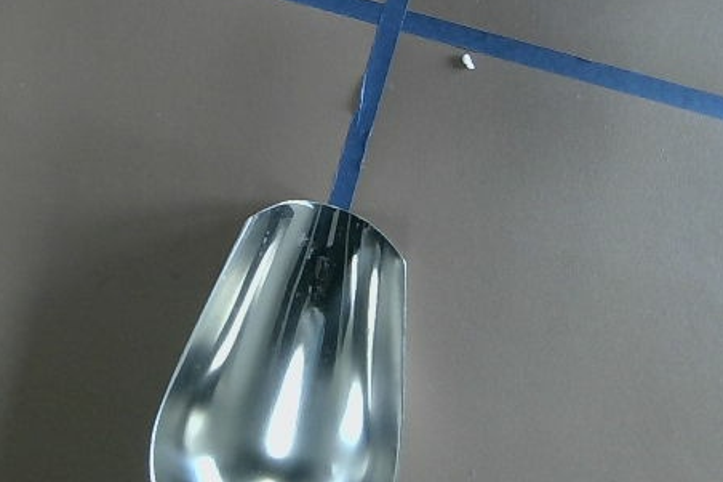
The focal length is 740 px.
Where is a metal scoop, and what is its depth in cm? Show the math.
Pixel: (277, 423)
Edges: (181, 359), (402, 364)
Span in pixels = √((402 − 181)² + (364 − 359)²) = 221 px
Actual span ≈ 9.3 cm
Depth = focal length × actual span ÷ span in pixels = 740 × 9.3 ÷ 221 = 31.1 cm
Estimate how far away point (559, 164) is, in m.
0.33
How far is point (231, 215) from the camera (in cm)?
33.2
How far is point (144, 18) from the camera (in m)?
0.34
